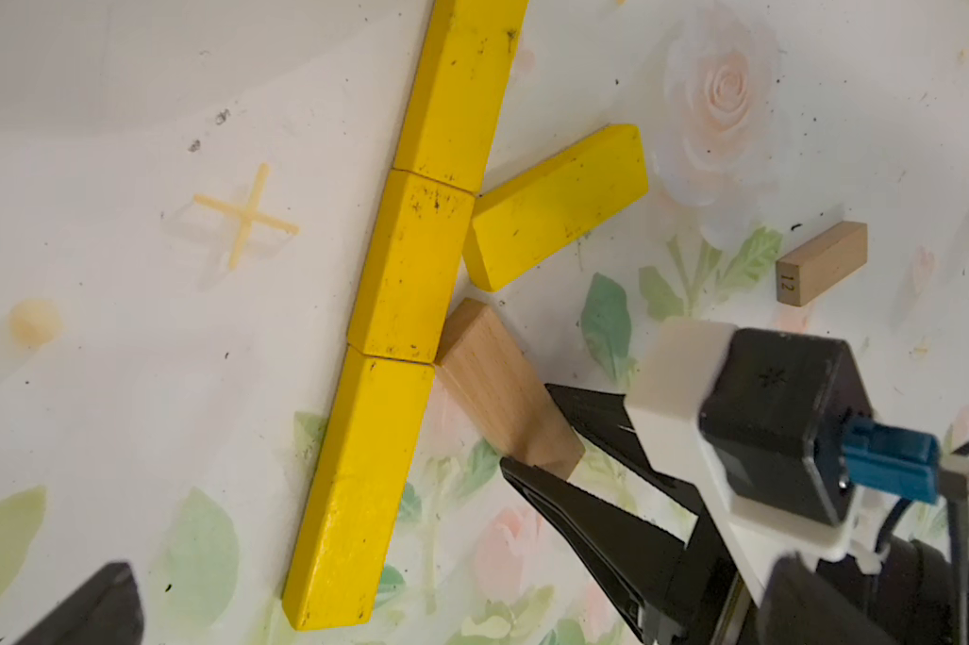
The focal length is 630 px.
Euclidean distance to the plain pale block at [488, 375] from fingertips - 15.1 cm
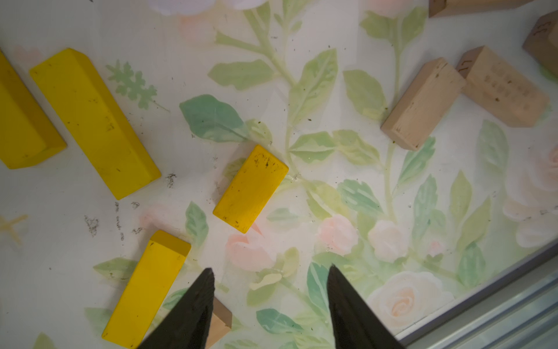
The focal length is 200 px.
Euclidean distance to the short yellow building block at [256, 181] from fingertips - 6.6 cm
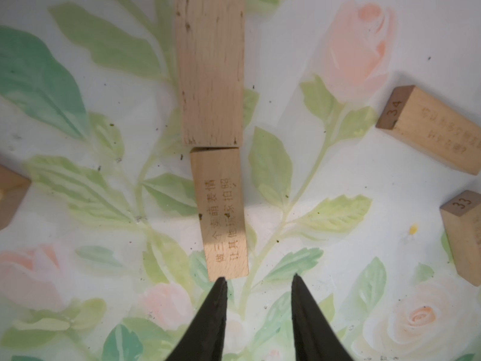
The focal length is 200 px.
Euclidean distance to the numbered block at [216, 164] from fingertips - 6.0 cm
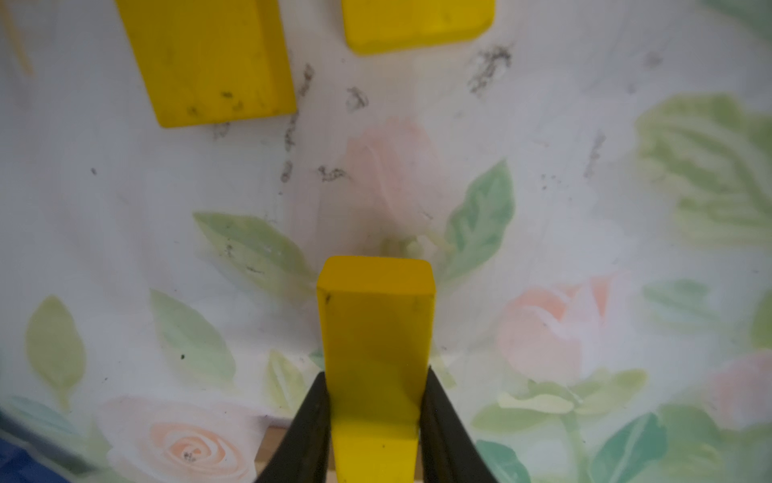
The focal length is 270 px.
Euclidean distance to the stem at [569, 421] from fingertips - 8.4 cm
